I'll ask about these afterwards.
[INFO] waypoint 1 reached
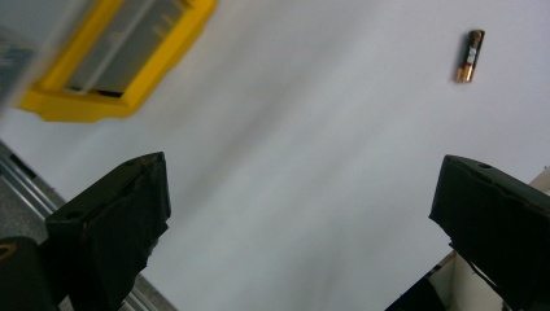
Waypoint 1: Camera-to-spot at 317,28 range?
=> 291 millimetres
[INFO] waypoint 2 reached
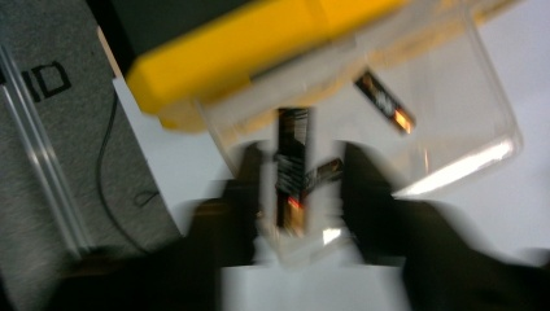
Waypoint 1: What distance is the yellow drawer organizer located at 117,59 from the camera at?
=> 244 millimetres
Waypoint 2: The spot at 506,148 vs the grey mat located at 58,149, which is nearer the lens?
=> the spot at 506,148
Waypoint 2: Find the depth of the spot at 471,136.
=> 410 millimetres
